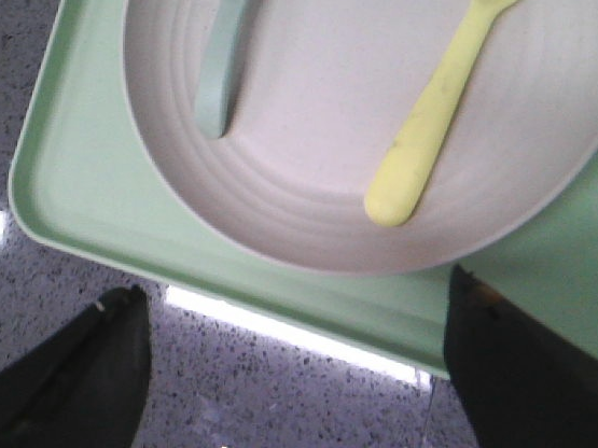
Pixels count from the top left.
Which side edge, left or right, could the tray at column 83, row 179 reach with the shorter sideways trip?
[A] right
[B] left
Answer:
B
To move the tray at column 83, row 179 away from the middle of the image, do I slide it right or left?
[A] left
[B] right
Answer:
A
